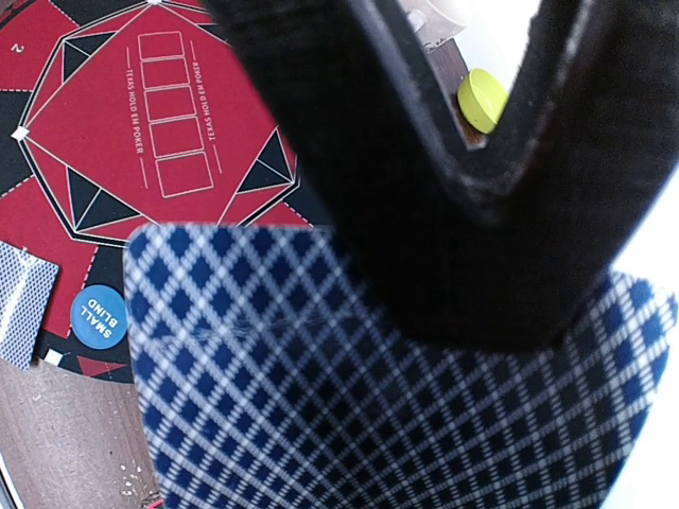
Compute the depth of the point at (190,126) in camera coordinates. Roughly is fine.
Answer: 29 cm
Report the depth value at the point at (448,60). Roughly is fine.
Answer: 53 cm
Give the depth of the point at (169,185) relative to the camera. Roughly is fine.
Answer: 28 cm
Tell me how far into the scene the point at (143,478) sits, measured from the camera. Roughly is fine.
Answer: 22 cm
